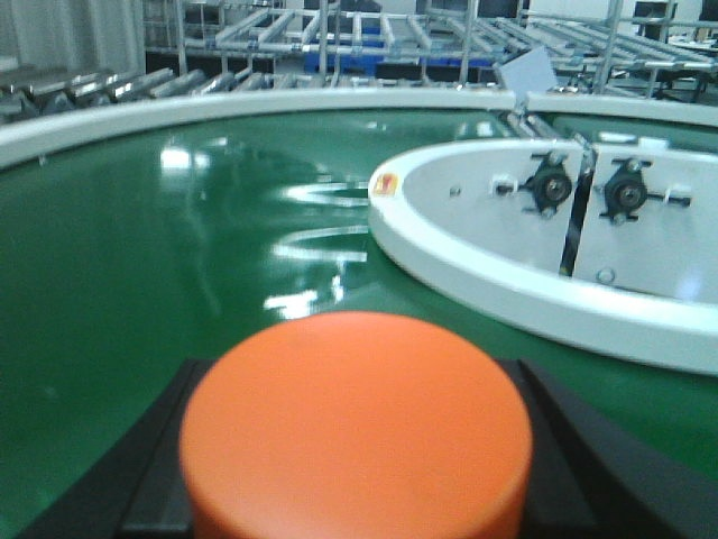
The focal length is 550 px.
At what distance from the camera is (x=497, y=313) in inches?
16.60

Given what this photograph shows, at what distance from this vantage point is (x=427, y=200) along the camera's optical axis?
2.390 feet

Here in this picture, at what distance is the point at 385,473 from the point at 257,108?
44.63 inches

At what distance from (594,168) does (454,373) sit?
0.83m

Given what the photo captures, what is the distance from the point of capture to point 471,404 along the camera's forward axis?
86 millimetres

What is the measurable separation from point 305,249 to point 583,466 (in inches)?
18.17

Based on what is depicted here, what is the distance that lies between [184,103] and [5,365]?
79.0cm

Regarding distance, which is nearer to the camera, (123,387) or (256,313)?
(123,387)

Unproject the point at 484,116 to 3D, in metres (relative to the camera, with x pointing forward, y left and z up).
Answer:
(1.254, -0.286, 0.306)

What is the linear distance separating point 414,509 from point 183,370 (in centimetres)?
6.5

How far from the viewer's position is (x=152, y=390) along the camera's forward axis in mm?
338

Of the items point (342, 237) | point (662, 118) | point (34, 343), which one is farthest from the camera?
point (662, 118)

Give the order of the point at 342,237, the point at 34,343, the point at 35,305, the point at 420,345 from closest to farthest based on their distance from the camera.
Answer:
the point at 420,345 < the point at 34,343 < the point at 35,305 < the point at 342,237

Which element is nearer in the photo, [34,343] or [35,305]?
[34,343]

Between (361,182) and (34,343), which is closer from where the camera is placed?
(34,343)

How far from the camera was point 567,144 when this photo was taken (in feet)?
2.72

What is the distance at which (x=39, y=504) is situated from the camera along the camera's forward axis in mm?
259

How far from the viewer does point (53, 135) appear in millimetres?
810

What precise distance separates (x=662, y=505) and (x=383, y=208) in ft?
1.57

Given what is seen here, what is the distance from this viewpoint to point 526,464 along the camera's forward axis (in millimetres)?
79

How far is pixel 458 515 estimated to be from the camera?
0.227 ft

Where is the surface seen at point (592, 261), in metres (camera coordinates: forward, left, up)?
(0.885, -0.374, -0.016)

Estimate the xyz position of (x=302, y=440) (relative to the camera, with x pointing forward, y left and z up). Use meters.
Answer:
(0.079, 0.008, -0.027)
